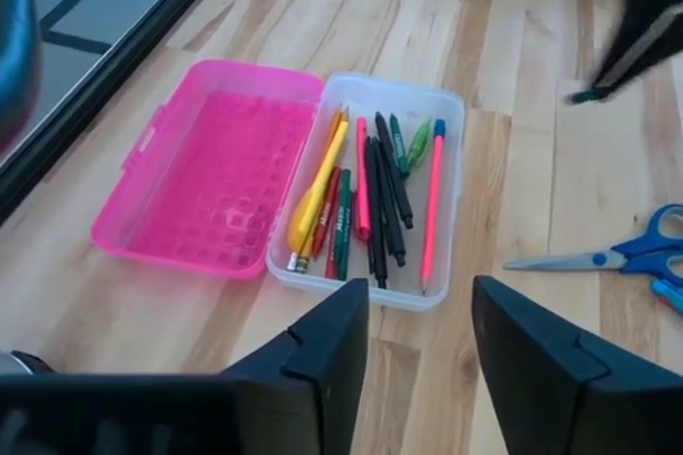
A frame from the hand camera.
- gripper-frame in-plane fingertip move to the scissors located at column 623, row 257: 0.188 m to the right / 0.090 m down
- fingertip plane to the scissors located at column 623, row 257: 0.224 m
